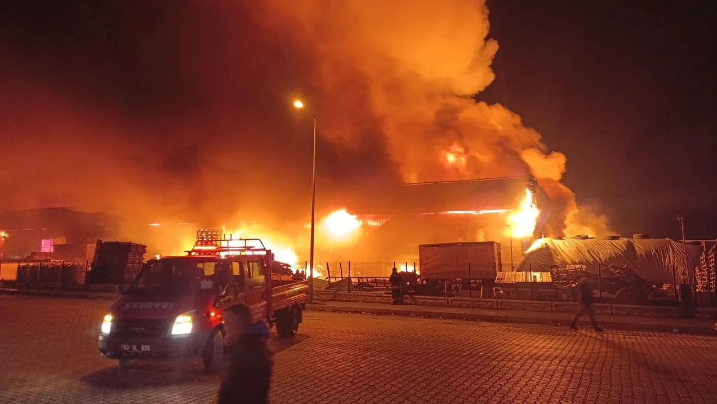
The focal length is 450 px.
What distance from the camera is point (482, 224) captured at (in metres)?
30.3

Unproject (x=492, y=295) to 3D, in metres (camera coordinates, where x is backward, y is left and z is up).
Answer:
(-17.88, -5.37, -3.74)

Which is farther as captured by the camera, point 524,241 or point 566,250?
point 524,241

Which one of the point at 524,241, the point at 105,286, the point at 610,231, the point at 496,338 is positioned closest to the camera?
the point at 496,338

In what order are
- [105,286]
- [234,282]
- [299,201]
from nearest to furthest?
[234,282] < [105,286] < [299,201]

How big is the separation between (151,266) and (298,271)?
19166mm

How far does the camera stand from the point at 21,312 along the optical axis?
1356 cm

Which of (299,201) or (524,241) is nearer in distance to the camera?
(524,241)

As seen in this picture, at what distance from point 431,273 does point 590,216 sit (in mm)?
23782

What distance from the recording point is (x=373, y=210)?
114ft

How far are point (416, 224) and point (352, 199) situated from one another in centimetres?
571

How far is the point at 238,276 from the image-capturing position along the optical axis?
23.9 feet

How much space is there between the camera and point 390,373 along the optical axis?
6375 millimetres

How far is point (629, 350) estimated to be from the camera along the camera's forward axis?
8479 millimetres

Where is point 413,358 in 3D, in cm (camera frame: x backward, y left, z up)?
(-743, -91, -259)

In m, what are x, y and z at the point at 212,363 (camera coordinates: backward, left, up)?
(-6.34, 2.08, -2.29)

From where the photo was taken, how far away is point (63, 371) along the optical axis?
637 cm

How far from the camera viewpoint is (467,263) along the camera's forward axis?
21.4 meters

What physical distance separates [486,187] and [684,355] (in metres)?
24.5

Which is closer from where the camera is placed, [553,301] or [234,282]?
[234,282]

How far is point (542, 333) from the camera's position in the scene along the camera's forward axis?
34.9ft

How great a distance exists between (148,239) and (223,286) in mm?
31960

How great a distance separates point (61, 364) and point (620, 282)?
17642 mm
